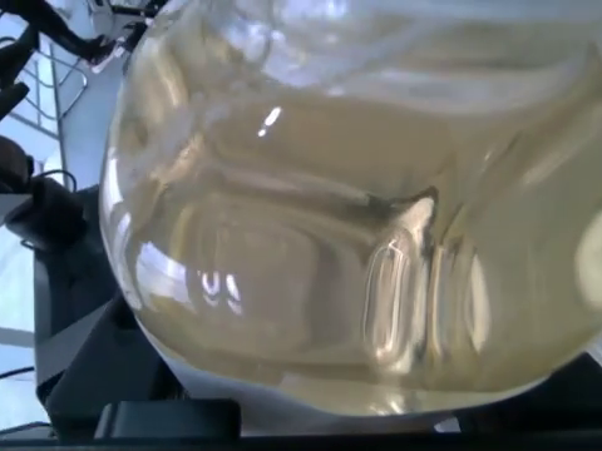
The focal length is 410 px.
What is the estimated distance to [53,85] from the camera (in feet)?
10.536

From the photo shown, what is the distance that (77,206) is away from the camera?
20.75 inches

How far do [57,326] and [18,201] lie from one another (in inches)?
6.46

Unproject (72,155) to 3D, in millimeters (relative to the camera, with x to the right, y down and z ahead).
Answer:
(-1522, -464, 2586)

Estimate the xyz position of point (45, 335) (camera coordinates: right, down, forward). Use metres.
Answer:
(-0.325, 0.140, 0.492)

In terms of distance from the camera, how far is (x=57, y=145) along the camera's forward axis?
2.772 meters

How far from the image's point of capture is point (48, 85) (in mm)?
3191

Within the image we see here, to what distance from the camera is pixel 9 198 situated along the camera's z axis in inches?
17.69

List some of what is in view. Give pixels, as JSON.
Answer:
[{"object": "bottle", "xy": [370, 214]}]

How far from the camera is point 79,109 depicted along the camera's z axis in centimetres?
277.8

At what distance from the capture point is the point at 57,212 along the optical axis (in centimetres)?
49.9

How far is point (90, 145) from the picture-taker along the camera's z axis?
8.143 ft

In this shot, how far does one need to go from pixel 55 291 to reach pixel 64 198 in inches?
4.86
